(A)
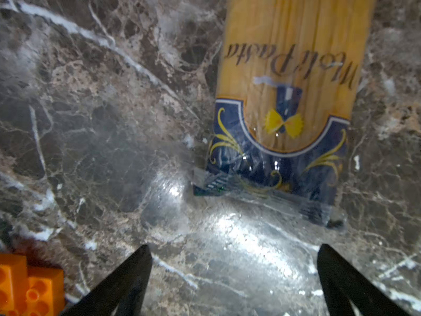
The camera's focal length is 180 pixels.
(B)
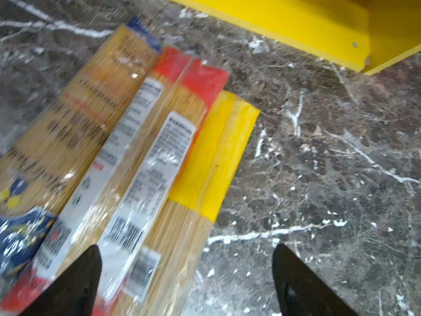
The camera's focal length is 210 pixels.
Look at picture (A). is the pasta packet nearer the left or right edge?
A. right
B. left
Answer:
A. right
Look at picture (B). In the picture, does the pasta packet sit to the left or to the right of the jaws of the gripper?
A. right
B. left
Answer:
B. left
